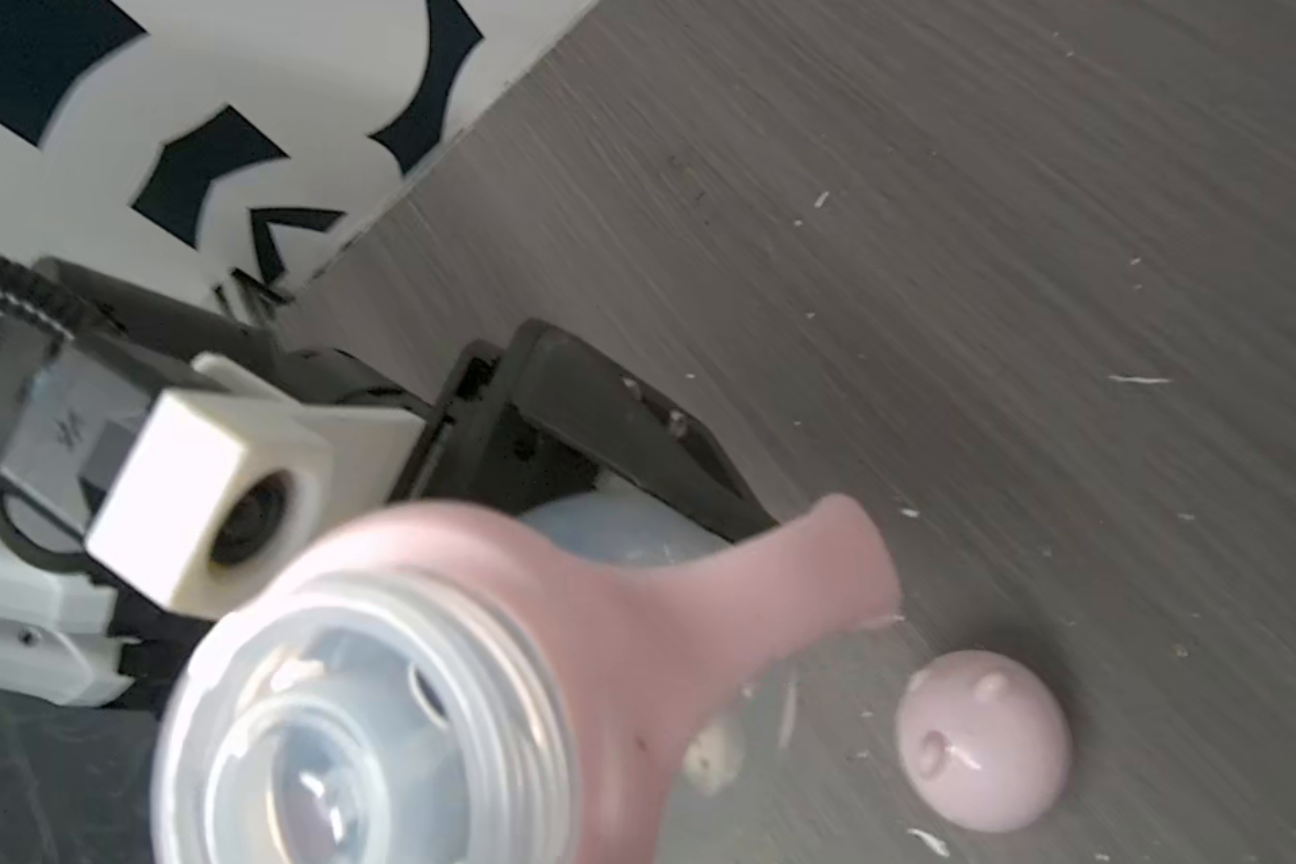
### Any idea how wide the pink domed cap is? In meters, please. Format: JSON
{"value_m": 0.061}

